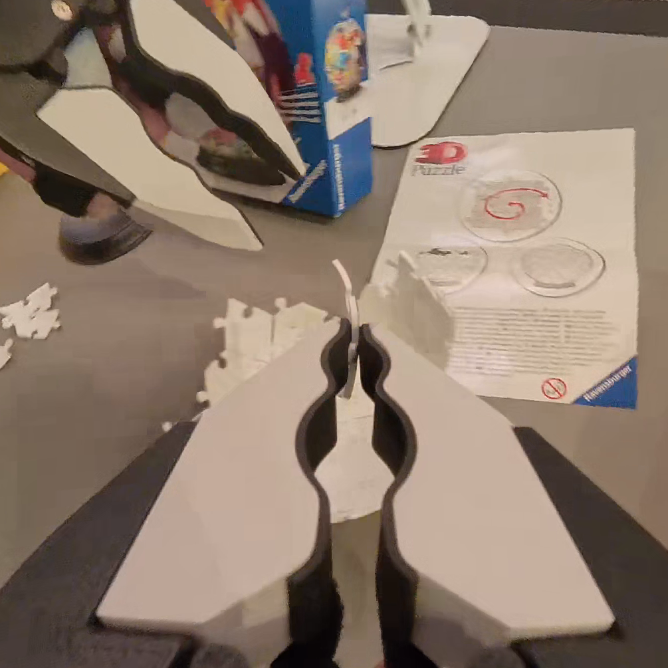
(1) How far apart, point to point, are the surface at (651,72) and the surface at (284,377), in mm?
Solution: 409 millimetres
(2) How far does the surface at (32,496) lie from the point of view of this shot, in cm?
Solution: Approximately 31.3 centimetres.
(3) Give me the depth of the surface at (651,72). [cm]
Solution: Close to 38.4 centimetres.
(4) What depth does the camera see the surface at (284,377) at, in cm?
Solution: Roughly 10.8 centimetres from the viewpoint.
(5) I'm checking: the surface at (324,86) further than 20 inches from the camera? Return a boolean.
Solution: false
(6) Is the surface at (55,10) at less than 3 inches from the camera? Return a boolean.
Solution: false
